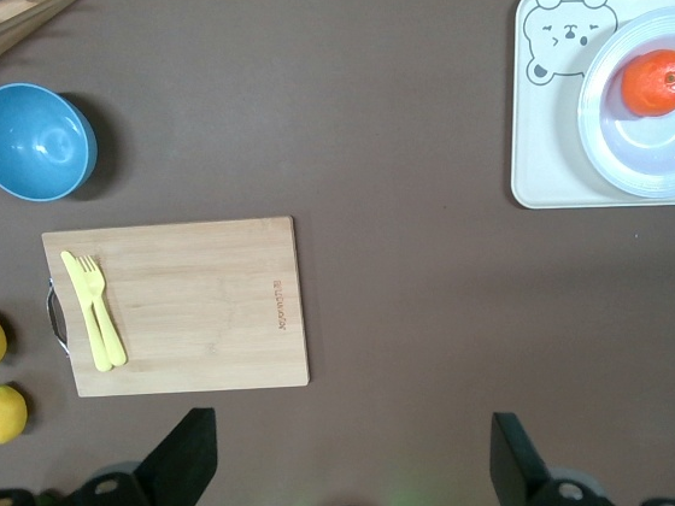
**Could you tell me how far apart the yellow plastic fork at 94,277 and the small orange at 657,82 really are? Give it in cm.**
74 cm

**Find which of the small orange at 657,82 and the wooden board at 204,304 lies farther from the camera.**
The wooden board

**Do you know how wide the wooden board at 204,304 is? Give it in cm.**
32 cm

